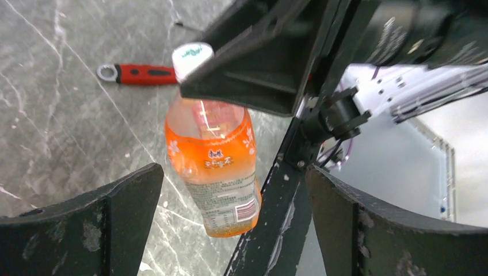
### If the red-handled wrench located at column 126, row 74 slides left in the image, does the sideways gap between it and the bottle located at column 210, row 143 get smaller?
No

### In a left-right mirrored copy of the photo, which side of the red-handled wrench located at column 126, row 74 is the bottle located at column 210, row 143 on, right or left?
Left

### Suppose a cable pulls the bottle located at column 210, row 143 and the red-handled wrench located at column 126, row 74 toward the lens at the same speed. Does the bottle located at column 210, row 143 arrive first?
Yes

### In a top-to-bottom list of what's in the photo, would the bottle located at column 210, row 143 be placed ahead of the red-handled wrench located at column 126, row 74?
No

